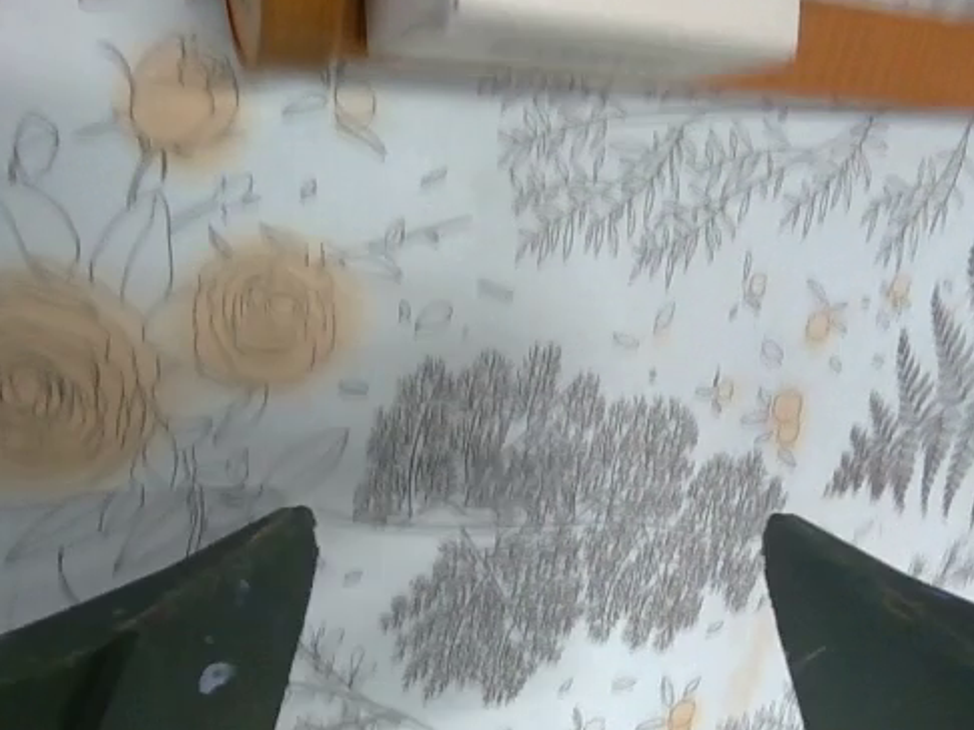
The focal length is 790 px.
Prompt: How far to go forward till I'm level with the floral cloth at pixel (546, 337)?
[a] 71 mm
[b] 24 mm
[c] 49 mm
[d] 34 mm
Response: [c]

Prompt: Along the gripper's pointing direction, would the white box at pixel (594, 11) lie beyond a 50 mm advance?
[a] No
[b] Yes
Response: [a]

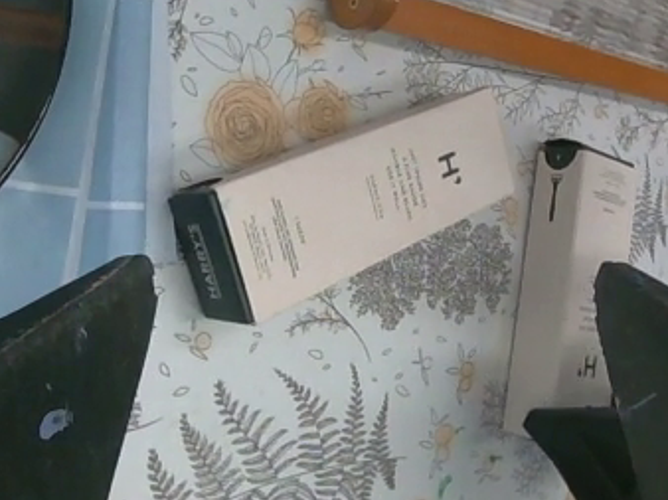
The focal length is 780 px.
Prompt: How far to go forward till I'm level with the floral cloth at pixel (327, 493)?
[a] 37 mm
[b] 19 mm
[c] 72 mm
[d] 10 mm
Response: [a]

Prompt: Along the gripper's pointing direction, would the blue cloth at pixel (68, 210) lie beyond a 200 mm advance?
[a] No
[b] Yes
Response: [a]

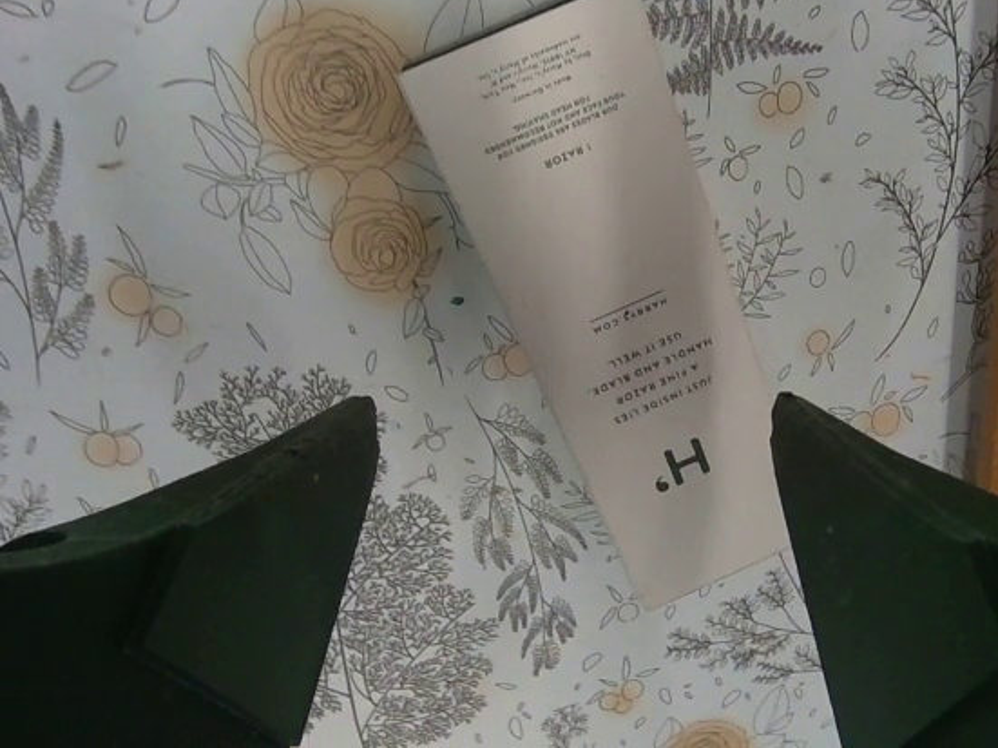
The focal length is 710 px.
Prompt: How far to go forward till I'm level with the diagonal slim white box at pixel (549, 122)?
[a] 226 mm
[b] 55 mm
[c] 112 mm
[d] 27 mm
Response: [b]

